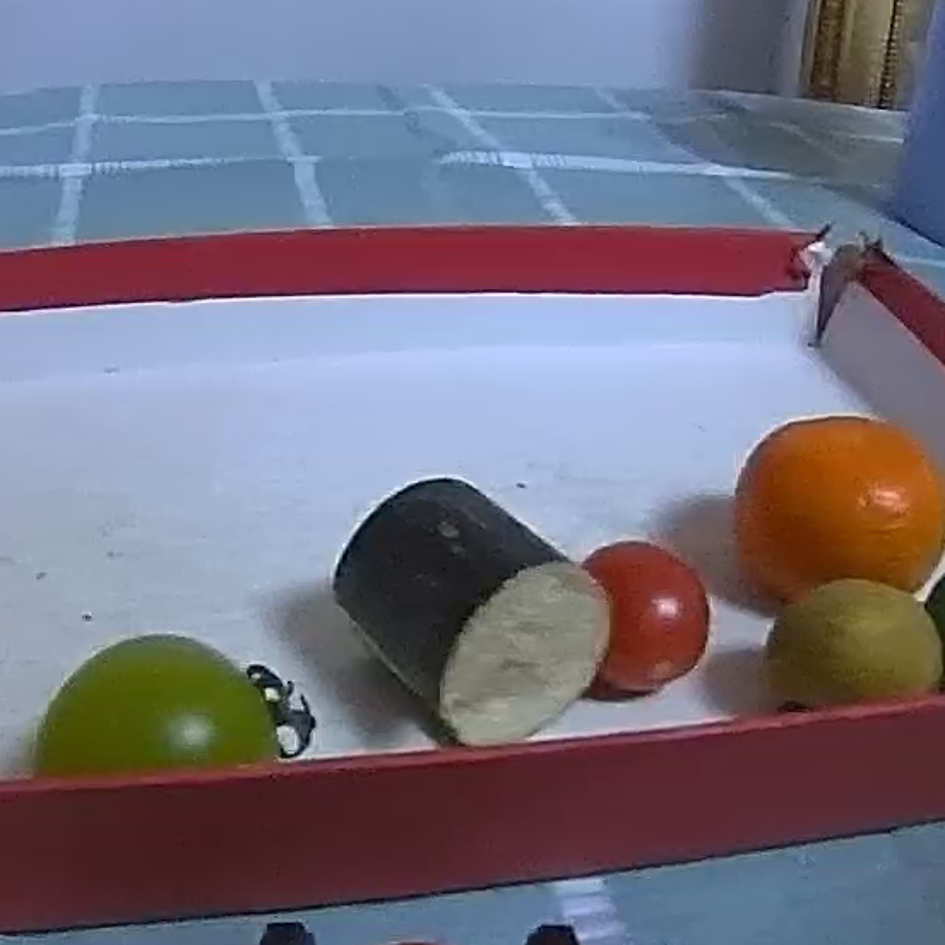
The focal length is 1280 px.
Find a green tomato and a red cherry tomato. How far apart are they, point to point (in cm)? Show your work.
Green tomato: pixel (149, 702), depth ≈ 16.3 cm
Red cherry tomato: pixel (653, 588), depth ≈ 20.8 cm
Difference in the image plane ≈ 7.5 cm
Depth difference = 20.8 - 16.3 = 4.5 cm
Total distance = √(difference in the image plane² + depth difference²) = √(7.5² + 4.5²) = 8.7 cm
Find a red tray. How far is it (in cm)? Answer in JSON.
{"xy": [7, 456], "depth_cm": 26.9}
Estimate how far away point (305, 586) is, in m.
0.235
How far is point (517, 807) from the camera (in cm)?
16.4
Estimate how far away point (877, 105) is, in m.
0.912
